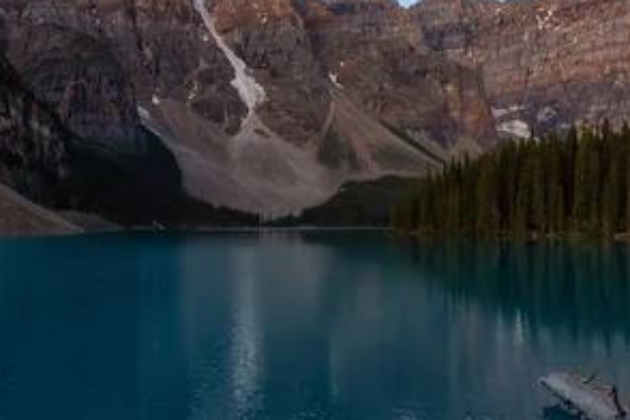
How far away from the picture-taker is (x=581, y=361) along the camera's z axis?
39.0 meters

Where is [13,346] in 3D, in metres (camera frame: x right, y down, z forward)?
(-14.33, 6.50, 44.38)

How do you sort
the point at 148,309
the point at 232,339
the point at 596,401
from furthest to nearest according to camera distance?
1. the point at 148,309
2. the point at 232,339
3. the point at 596,401

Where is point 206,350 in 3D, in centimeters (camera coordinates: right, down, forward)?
(-510, 664, 4377)

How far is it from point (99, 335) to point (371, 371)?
663 inches

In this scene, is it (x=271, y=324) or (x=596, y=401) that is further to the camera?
(x=271, y=324)

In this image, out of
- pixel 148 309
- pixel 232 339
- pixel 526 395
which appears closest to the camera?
pixel 526 395

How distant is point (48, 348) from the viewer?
44037mm

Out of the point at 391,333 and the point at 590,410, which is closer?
the point at 590,410

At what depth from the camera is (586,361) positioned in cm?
3896

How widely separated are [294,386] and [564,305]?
29.8 meters

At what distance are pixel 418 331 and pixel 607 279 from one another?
115 feet

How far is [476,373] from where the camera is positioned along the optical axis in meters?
36.9

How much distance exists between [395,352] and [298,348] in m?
4.93

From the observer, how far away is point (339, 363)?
1585 inches

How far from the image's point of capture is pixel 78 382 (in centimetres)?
3556

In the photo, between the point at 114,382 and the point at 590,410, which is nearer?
the point at 590,410

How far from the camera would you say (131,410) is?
31039 millimetres

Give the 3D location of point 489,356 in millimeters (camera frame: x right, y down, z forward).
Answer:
(7682, 6469, 40563)

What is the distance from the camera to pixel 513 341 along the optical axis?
146 ft

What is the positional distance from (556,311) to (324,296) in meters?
20.4

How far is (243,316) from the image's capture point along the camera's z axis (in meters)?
58.0

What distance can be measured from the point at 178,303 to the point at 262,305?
5909 mm
